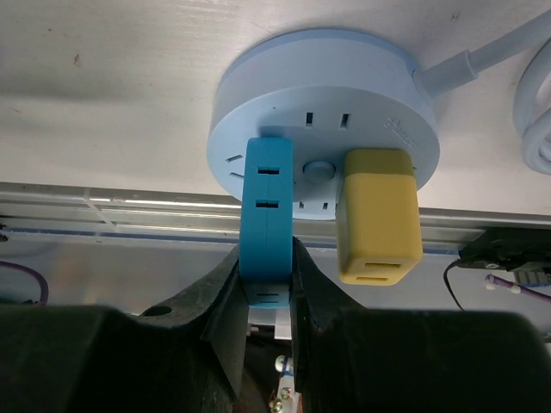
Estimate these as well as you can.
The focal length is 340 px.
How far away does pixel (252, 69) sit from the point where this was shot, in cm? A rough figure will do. 12 centimetres
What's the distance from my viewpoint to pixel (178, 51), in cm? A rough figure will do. 13 centimetres
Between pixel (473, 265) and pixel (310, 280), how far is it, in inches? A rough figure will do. 11 inches
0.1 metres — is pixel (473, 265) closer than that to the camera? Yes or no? No
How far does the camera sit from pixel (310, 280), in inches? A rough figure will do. 4 inches
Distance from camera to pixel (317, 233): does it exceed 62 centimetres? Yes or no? No
